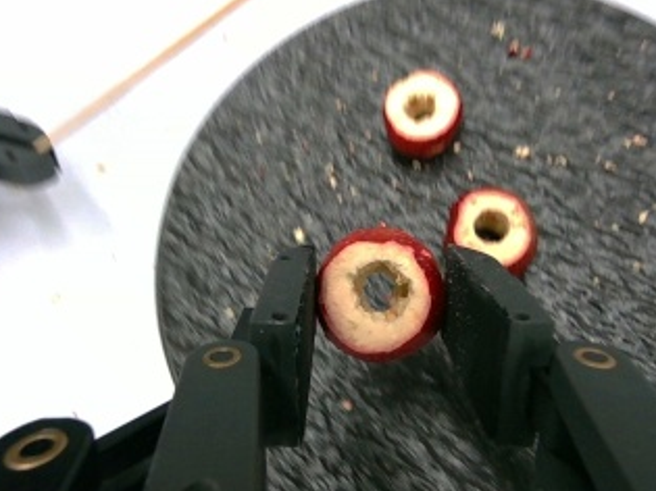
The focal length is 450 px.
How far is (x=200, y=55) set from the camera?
0.765 ft

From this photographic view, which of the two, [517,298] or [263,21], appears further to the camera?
[263,21]

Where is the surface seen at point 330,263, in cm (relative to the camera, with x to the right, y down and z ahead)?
(0.1, 0.4, 10.6)

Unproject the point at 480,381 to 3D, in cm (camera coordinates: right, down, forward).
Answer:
(2.8, 2.5, 8.1)

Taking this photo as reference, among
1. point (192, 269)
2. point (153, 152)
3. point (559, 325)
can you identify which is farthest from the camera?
point (153, 152)

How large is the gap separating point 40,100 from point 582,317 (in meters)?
0.28

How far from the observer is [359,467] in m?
0.14

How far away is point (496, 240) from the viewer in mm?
146

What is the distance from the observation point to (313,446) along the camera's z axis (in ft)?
0.48

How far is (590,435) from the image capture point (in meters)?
0.05

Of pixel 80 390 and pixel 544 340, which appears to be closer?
pixel 544 340

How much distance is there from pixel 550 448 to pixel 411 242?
0.05 metres

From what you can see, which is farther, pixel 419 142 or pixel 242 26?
pixel 242 26

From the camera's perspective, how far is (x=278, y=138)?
18.8 cm

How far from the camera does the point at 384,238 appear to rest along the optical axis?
0.341 ft

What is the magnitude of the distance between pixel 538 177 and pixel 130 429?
14.9 centimetres

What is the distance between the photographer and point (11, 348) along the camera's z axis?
208 mm

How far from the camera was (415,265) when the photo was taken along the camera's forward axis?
100 mm

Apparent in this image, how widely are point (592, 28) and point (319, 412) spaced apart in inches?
6.62

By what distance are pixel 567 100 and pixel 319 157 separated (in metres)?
0.10

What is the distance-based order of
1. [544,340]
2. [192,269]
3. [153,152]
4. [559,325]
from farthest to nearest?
1. [153,152]
2. [192,269]
3. [559,325]
4. [544,340]

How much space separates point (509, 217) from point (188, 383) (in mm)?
112

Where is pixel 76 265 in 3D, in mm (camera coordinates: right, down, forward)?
(-117, 9, 213)
